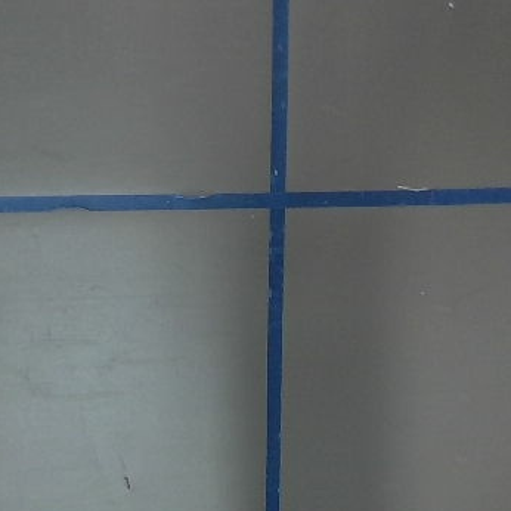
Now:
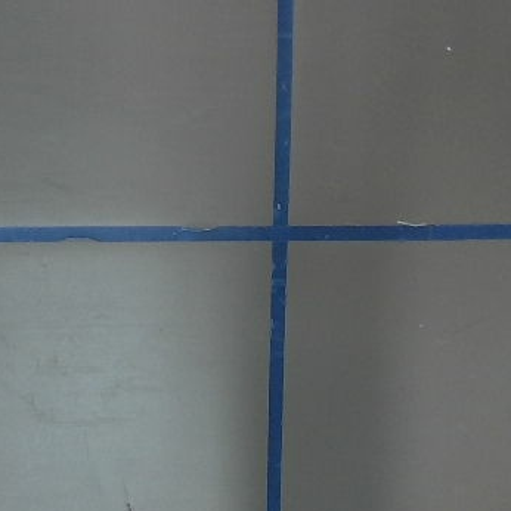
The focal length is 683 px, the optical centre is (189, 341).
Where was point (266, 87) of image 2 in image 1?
[262, 48]
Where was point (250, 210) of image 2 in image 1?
[246, 177]
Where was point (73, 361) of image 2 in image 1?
[67, 334]
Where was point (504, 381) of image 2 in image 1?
[506, 349]
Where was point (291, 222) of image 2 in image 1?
[289, 188]
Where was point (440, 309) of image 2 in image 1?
[442, 276]
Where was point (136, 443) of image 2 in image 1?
[133, 417]
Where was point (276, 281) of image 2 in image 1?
[274, 249]
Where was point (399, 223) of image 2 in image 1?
[400, 188]
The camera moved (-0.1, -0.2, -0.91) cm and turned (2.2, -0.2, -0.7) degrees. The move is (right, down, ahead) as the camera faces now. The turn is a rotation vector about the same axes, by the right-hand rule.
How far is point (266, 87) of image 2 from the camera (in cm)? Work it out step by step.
Match in image 1: (262, 48)
Lens distortion: small
With the camera's turn undone = (262, 48) rotated by (-2.2, 0.2, 0.7) degrees = (267, 79)
Disparity in y = 79 − 87 = -8 px, too small to triangulate
Depth ≈ 43.2 cm
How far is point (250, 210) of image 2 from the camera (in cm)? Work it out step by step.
Match in image 1: (246, 177)
Lens distortion: small
With the camera's turn undone = (246, 177) rotated by (-2.2, 0.2, 0.7) degrees = (250, 205)
Disparity in y = 205 − 210 = -5 px, too small to triangulate
Depth ≈ 44.7 cm
